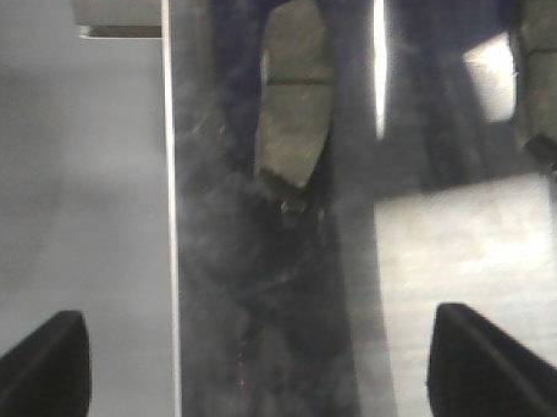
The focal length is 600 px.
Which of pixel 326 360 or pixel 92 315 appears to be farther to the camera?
pixel 92 315

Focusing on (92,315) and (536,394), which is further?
(92,315)

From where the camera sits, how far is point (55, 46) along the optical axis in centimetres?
115.5

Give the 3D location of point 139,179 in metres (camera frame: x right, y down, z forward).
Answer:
(-0.250, -0.052, 1.070)

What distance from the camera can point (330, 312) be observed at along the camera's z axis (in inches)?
10.54

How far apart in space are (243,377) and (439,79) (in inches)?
6.75

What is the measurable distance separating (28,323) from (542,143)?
0.943m

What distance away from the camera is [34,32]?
3.813ft

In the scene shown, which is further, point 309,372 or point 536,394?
point 309,372

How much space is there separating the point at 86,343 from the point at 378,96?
0.218m

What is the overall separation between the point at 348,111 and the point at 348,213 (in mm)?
52

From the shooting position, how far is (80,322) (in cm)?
11.0

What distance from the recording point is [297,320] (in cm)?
26.7

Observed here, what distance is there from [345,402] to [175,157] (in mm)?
135

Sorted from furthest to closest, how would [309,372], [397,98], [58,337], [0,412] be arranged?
[397,98], [309,372], [58,337], [0,412]

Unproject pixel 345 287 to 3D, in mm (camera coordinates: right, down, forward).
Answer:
(29, 35, 271)

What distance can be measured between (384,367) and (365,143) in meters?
0.104

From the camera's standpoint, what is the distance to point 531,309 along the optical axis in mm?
270

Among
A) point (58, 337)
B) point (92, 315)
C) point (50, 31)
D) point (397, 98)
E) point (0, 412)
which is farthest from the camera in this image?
point (50, 31)

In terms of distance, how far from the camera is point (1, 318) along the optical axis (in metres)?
1.017

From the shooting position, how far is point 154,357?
97.1cm

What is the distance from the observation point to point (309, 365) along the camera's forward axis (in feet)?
0.860

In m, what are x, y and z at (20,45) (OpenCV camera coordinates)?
(-0.504, -0.318, 1.153)
